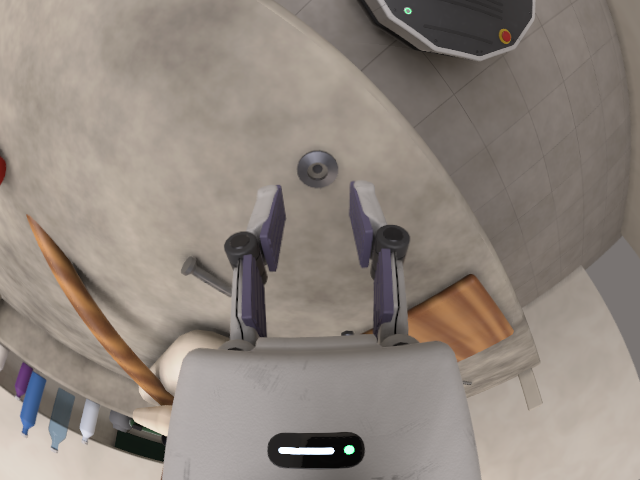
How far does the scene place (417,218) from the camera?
0.23m

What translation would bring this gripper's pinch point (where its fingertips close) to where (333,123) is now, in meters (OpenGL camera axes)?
(0.011, 0.069, -0.031)

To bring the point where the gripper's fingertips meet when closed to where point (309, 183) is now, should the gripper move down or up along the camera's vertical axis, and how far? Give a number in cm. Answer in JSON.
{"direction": "up", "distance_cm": 3.1}

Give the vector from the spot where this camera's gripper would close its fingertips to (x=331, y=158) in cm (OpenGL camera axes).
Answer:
(1.0, 4.7, -4.7)

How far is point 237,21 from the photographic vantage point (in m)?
0.11

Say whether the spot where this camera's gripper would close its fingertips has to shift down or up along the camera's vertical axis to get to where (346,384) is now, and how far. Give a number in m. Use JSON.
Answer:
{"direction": "down", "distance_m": 0.045}

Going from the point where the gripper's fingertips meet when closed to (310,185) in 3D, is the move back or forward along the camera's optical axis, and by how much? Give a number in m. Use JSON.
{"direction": "forward", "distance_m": 0.062}

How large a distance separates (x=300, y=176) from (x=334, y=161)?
2.9cm

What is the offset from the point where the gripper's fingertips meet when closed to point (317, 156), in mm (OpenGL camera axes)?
(0, 48, -45)

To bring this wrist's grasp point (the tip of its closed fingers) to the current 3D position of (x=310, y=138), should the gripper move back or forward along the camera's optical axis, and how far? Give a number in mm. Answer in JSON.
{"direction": "forward", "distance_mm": 39}

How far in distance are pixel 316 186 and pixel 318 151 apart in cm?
3.0

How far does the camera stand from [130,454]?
2.448 ft

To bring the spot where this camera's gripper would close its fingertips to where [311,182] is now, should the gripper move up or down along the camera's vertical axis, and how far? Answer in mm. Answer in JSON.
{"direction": "up", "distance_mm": 31}

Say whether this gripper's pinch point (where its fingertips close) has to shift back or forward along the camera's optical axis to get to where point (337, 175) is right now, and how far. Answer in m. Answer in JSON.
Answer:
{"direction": "forward", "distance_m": 0.060}

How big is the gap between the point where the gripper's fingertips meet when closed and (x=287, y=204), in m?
0.08

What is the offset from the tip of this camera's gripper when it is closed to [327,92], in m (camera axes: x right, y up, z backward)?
(0.007, 0.086, -0.015)

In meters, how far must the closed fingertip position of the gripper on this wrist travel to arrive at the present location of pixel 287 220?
0.09

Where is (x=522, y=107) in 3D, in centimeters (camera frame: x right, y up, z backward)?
(89.1, 58.3, -75.1)

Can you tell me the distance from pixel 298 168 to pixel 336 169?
0.095 ft

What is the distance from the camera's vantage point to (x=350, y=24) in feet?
2.02
